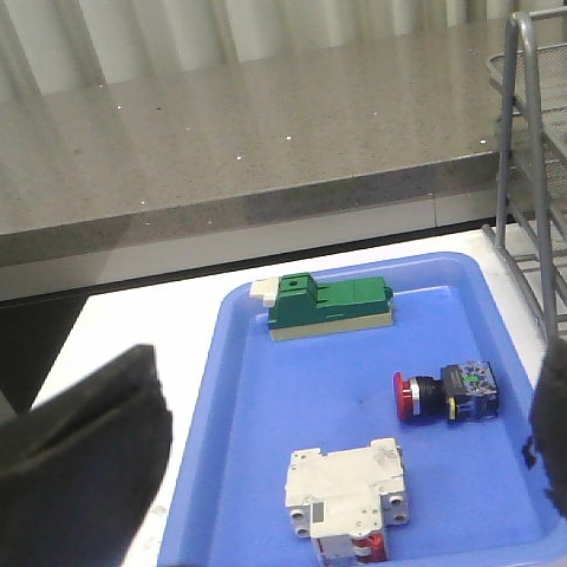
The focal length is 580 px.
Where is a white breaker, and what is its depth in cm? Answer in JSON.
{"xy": [344, 495], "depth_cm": 36.5}
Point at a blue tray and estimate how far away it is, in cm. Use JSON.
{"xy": [275, 398], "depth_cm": 49.5}
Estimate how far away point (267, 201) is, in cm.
64.3
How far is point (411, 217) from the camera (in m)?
0.669
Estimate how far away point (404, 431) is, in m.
0.446
